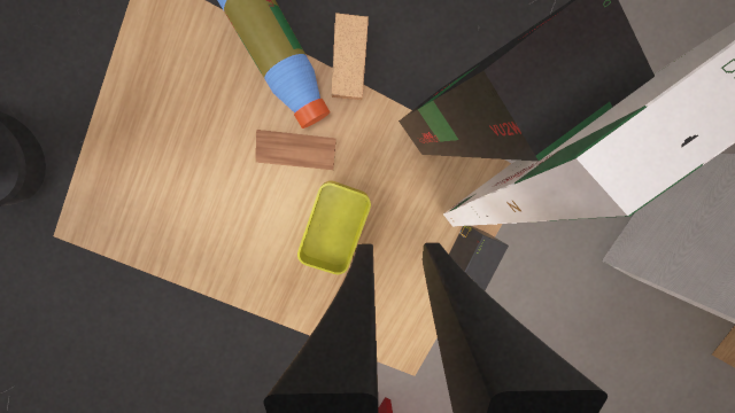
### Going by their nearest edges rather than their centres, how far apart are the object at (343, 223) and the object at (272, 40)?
2 inches

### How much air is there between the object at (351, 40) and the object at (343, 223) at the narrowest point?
3 inches

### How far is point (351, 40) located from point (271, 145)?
5 inches

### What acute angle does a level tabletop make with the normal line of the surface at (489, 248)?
90 degrees

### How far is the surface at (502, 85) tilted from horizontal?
1 degree

